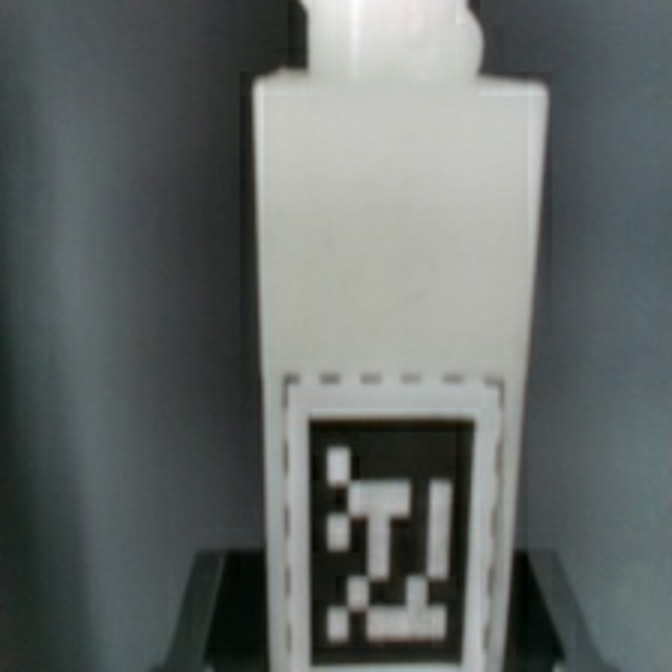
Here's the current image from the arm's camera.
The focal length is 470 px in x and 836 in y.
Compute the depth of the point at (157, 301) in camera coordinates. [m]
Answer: 0.096
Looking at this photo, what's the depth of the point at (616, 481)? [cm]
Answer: 10.3
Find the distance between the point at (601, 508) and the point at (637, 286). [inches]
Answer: 1.1
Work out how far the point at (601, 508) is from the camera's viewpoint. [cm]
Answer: 10.4
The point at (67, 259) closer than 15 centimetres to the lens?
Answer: Yes
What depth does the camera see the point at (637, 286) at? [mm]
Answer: 95
